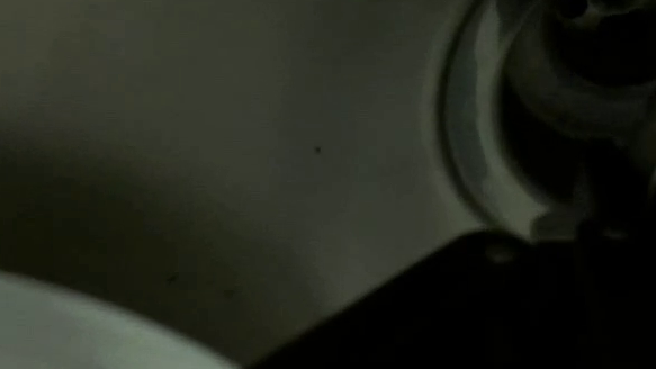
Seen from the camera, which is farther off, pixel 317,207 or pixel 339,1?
Pixel 317,207

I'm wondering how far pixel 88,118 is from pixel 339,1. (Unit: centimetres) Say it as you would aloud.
Six centimetres

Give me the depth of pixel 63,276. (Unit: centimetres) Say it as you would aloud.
Twenty-two centimetres

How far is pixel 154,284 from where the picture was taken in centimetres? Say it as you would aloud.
Twenty-two centimetres

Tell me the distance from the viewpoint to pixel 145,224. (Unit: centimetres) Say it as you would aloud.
Twenty-one centimetres

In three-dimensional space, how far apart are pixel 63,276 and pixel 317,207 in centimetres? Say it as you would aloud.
Six centimetres

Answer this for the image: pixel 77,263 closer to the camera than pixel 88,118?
No

